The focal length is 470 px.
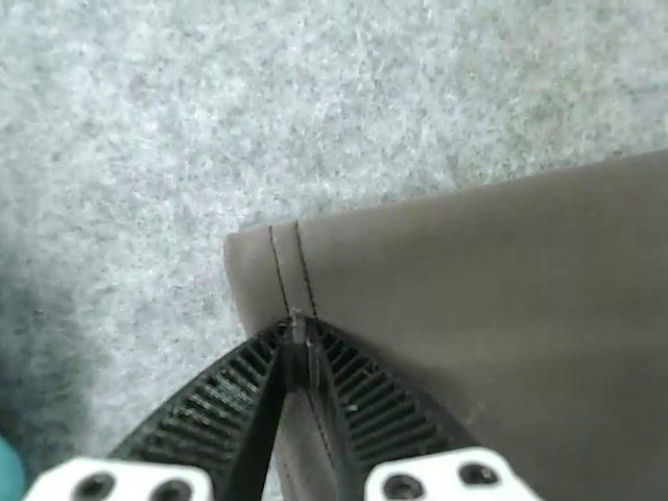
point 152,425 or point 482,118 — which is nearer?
point 152,425

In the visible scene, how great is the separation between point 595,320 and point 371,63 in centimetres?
8.7

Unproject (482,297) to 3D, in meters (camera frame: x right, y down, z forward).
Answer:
(0.041, 0.013, 0.121)

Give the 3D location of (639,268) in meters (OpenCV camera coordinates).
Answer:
(0.079, 0.006, 0.119)

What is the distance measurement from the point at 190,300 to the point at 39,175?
51 millimetres

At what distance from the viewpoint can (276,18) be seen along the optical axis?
0.123 meters

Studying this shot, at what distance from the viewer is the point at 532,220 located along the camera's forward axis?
0.119 meters

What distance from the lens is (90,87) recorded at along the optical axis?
0.408 ft

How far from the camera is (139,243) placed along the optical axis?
0.412ft

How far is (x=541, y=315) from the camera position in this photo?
0.120 metres

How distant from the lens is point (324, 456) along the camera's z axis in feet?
0.401

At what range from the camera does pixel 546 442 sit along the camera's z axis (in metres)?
0.121

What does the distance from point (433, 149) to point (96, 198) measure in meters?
0.089

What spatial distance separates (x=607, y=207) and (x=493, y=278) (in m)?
0.033

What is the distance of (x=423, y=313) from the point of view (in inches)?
4.78

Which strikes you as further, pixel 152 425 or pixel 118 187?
pixel 118 187

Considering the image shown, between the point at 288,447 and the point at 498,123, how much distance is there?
0.099 m

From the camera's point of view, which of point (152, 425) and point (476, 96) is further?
point (476, 96)

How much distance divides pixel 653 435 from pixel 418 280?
71 millimetres

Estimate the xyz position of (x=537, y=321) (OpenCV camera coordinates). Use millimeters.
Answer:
(54, 19, 120)

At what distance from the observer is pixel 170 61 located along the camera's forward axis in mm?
124
